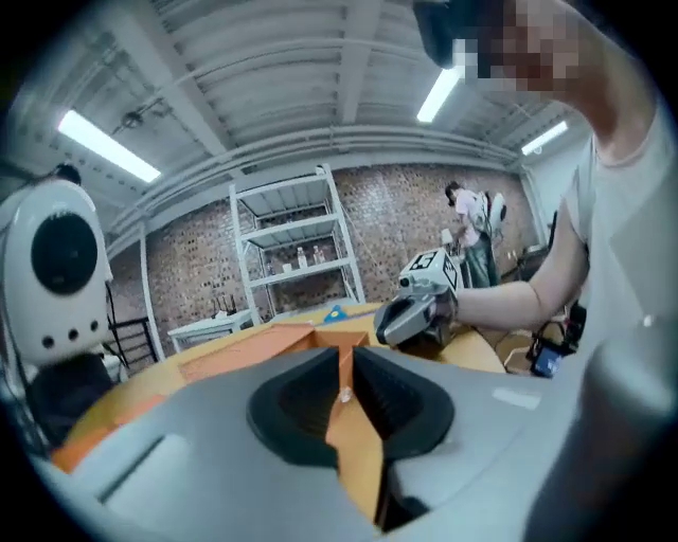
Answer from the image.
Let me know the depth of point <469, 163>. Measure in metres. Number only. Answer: 2.82
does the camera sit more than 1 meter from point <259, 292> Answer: Yes.
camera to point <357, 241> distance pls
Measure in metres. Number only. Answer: 2.37
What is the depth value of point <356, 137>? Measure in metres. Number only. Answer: 2.06
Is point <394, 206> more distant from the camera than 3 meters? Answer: No.
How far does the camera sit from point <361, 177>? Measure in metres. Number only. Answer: 2.43
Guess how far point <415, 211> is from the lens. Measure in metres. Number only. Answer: 2.54
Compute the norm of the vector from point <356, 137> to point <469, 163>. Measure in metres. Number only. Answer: 3.06
